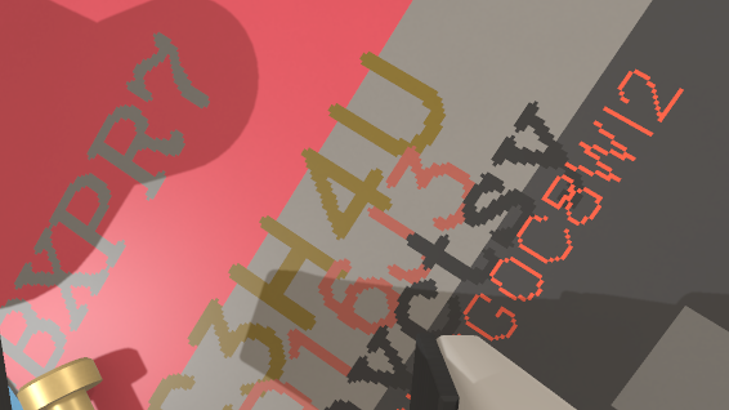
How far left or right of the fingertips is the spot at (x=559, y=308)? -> 5.7 cm to the right.
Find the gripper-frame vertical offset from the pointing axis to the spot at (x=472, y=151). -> 2.4 cm up.
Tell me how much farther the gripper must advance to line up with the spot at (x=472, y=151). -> ~3.6 cm.
